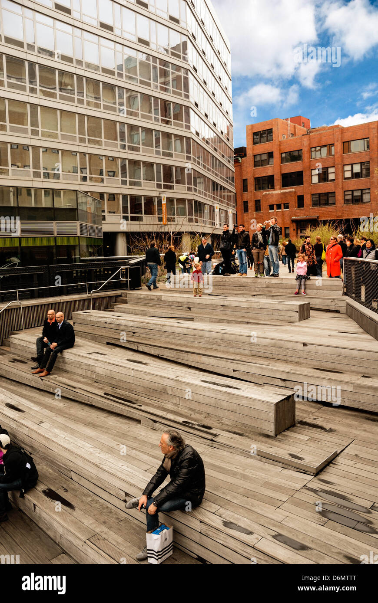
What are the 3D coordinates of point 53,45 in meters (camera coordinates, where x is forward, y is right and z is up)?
(28.22, -9.14, 17.25)

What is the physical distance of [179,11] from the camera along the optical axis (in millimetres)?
35219

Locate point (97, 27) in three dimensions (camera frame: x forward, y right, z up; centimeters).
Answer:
(3036, -666, 1988)

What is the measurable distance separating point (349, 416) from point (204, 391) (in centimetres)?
238

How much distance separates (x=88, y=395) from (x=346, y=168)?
47593 millimetres

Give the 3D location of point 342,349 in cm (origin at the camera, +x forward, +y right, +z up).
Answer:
(771, 282, -89)

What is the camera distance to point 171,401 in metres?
7.63

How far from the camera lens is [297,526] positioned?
4199 millimetres

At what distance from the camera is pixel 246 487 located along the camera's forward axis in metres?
4.94

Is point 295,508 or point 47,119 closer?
point 295,508

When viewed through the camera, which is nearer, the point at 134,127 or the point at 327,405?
the point at 327,405

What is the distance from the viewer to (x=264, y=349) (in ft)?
28.9

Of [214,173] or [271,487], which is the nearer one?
[271,487]

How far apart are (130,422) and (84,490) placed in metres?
1.85

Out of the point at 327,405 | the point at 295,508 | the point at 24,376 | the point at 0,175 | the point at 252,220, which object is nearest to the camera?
the point at 295,508

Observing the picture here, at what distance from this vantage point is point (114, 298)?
644 inches

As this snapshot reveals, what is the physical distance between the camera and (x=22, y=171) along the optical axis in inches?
1069

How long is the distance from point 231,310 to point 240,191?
48.4m

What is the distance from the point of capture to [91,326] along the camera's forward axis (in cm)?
1288

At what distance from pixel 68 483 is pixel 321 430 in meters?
3.82

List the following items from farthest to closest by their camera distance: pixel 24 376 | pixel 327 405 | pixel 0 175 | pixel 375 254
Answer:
1. pixel 0 175
2. pixel 375 254
3. pixel 24 376
4. pixel 327 405

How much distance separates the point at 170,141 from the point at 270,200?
869 inches

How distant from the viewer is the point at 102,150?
31.5 m
